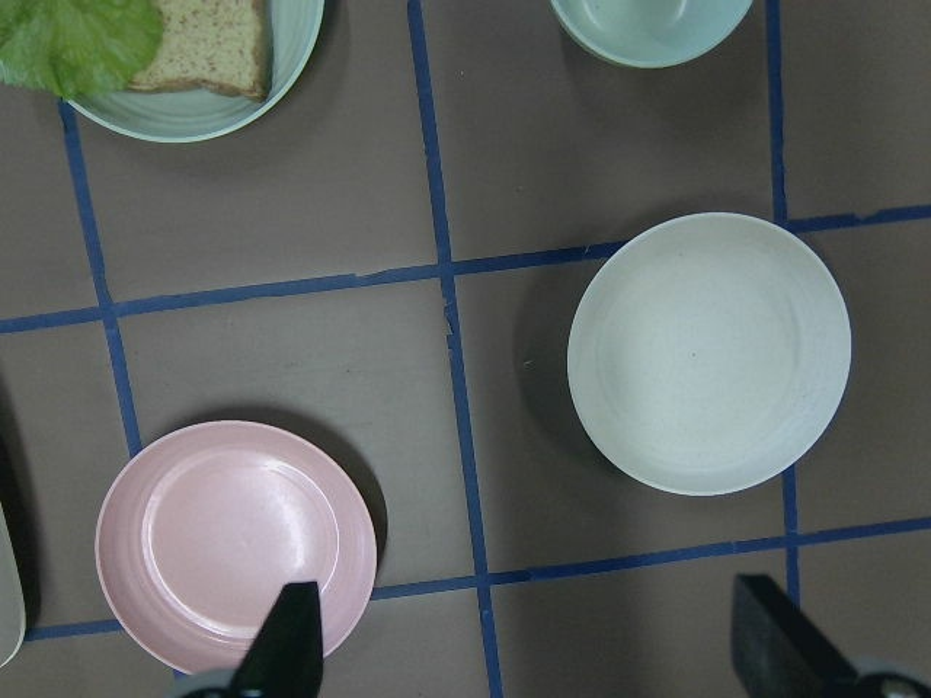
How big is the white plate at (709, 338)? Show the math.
Real size ≈ 20.0 cm
Edge pixels: (568, 353), (850, 353)
Apparent size = 850 - 568 = 282 px
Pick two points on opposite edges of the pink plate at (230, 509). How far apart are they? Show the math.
Real size ≈ 19.9 cm
Edge pixels: (96, 562), (371, 523)
Apparent size = √((371 - 96)² + (562 - 523)²) = 278 px
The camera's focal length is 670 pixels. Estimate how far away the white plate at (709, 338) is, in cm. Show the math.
Depth = focal length · real size / apparent size = 670 · 20.0 / 282 = 47.5 cm
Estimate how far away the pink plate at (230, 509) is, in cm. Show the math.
Depth = focal length · real size / apparent size = 670 · 19.9 / 278 = 48.0 cm
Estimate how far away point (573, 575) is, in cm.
52.6
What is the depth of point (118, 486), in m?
0.479
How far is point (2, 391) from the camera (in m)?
0.489
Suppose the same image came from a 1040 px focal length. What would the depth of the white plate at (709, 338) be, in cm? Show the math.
Depth = focal length · real size / apparent size = 1040 · 20.0 / 282 = 73.8 cm
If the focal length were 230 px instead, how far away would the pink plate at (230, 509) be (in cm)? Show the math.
Depth = focal length · real size / apparent size = 230 · 19.9 / 278 = 16.5 cm
